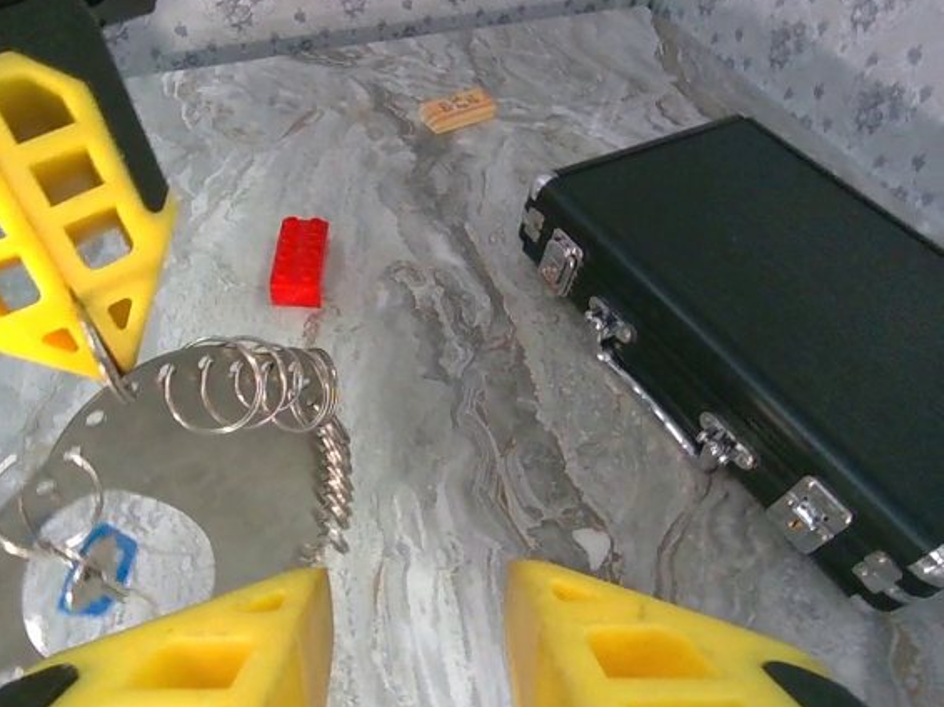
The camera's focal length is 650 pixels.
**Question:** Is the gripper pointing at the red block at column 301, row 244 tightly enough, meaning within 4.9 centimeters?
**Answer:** Nope

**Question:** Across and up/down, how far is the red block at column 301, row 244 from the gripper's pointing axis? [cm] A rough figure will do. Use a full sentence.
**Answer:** The alignment correction needed for the red block at column 301, row 244 in the end effector's frame is 7 centimeters to the left and 5 centimeters down.

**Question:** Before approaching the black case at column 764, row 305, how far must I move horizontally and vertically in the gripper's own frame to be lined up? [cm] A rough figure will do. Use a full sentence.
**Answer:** In the gripper's own frame, pointing the fingers straight at the black case at column 764, row 305 calls for a shift of 19 centimeters to the right and 6 centimeters down.

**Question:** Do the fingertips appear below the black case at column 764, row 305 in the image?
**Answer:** Yep.

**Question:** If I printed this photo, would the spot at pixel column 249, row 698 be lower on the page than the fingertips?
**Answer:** Yep.

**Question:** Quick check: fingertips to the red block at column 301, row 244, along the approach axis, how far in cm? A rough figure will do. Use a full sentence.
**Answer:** Along the gripper's pointing direction, the red block at column 301, row 244 lies ahead of the fingertips by 35 centimeters.

